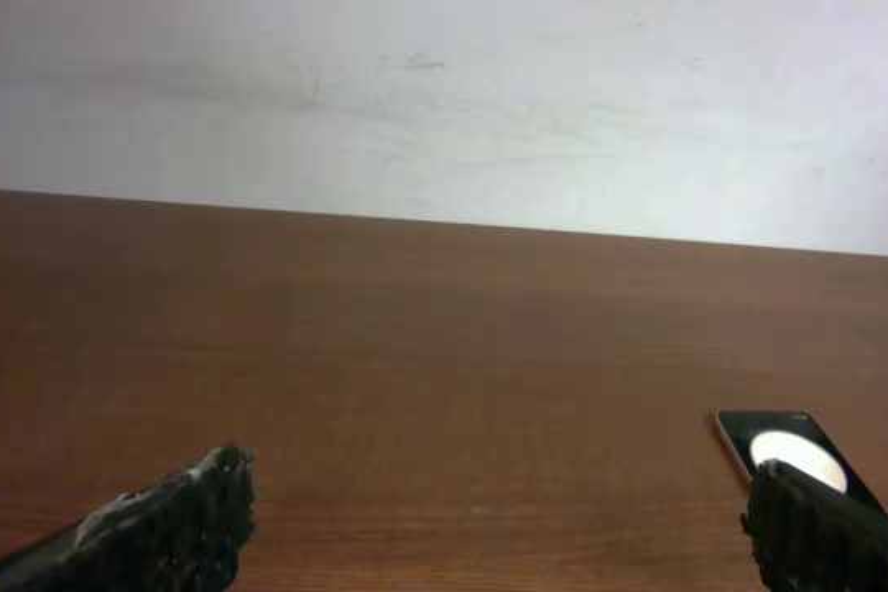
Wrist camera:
So is the phone left of the fingers, or right of them? Right.
Determine if the end effector, advanced 37 centimetres along its pointing direction, would still be short of the phone. No.
